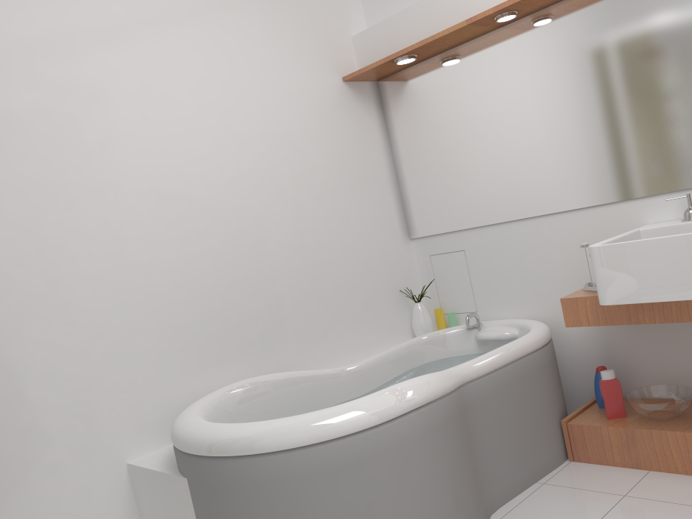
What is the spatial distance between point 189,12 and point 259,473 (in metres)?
2.00

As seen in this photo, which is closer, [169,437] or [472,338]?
[169,437]

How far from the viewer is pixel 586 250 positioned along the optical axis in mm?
3007

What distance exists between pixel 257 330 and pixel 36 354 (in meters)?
0.94

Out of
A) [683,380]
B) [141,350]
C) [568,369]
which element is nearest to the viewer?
[141,350]

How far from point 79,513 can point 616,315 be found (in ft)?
6.96

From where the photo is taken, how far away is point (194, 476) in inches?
83.2

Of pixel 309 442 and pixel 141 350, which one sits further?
pixel 141 350

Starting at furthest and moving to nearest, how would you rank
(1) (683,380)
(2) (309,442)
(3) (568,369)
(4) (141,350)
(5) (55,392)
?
(3) (568,369) > (1) (683,380) > (4) (141,350) > (5) (55,392) > (2) (309,442)

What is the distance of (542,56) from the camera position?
2.98m

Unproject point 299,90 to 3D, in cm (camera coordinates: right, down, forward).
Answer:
(-23, -83, 330)

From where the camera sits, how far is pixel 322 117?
11.1ft

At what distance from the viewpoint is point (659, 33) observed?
103 inches

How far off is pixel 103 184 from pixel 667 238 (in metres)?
2.03

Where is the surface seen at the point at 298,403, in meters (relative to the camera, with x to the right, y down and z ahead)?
(-0.20, 0.61, 2.84)

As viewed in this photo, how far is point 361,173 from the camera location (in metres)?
3.52

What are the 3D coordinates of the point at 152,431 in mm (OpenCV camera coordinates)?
(-752, 668, 2581)

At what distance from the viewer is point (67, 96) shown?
8.23ft

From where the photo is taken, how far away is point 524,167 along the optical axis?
3.14 metres

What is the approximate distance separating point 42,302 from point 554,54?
232 centimetres

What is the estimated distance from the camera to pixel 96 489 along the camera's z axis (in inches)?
95.0

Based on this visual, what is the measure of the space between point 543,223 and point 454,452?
1338 millimetres
